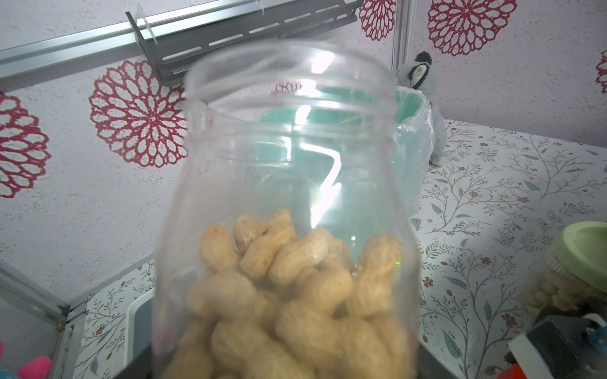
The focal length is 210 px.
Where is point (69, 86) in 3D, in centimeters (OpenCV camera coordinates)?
(-37.9, -16.4, 36.5)

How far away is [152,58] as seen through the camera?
35.2cm

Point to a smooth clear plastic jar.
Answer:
(288,147)

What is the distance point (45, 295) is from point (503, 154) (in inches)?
43.54

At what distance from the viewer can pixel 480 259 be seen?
14.03 inches

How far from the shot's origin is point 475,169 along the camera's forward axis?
0.509m

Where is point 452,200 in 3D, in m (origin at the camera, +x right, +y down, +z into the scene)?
(0.354, 0.027, 0.458)

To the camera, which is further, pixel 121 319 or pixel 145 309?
pixel 121 319

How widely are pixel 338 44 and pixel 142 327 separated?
0.794 meters

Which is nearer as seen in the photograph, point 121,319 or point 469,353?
point 469,353

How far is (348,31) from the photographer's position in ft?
2.139

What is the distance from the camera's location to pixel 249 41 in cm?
44.2

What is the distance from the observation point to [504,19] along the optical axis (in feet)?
1.805

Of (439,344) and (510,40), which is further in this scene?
(510,40)

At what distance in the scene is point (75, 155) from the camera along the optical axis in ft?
1.323

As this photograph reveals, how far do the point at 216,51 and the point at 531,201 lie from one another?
0.671 meters

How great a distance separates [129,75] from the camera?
403 millimetres

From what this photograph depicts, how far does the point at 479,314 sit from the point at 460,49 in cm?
70.9
